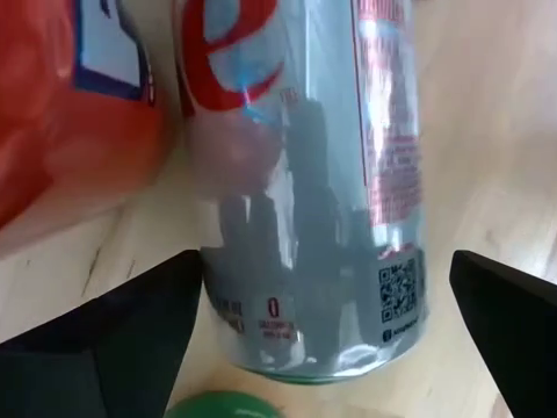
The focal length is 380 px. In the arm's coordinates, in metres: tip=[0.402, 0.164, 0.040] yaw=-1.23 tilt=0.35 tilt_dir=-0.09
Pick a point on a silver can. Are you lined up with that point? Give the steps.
Silver can: pixel (315, 199)
Going straight down, the gripper lands at: (337, 270)
Offset right in the picture ≈ -0.012 m
Offset up in the picture ≈ 0.021 m
Picture right, in the arm's axes = (cos(yaw), sin(yaw)) = (cos(-1.23), sin(-1.23)) = (0.334, -0.942)
Picture up, in the arm's axes = (-sin(yaw), cos(yaw)) = (0.942, 0.334)
Move = offset right × picture right + offset up × picture up = -0.012 × (0.334, -0.942) + 0.021 × (0.942, 0.334) = (0.016, 0.018) m
Goal = tip + move = (0.402, 0.164) + (0.016, 0.018) = (0.418, 0.182) m
Length of the move = √(0.016² + 0.018²) = 0.024 m
Lined up (within 0.02 m)? 0.024 ≥ 0.02, so no
